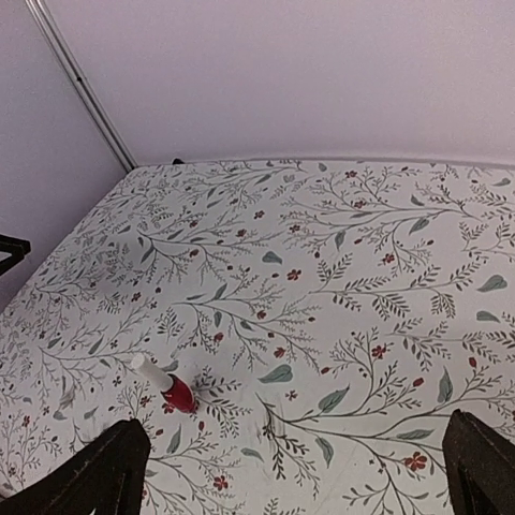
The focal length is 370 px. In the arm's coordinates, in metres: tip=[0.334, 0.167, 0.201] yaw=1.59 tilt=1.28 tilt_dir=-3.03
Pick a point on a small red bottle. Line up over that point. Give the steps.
Small red bottle: at (176, 392)
Spot straight below the gripper: (376, 510)
Offset right in the image ≈ -0.161 m
Offset up in the image ≈ 0.110 m
Image right, in the arm's axes = (cos(yaw), sin(yaw)) = (cos(1.59), sin(1.59)) = (-0.019, 1.000)
Image up, in the arm's axes = (-sin(yaw), cos(yaw)) = (-1.000, -0.019)
Move = offset right × image right + offset up × image up = -0.161 × (-0.019, 1.000) + 0.110 × (-1.000, -0.019) = (-0.107, -0.163) m
Target = tip + move = (0.334, 0.167) + (-0.107, -0.163) = (0.227, 0.004) m
Length of the move = √((-0.107)² + (-0.163)²) = 0.195 m
Lined up before moving (within 0.02 m)? 0.195 ≥ 0.02, so no
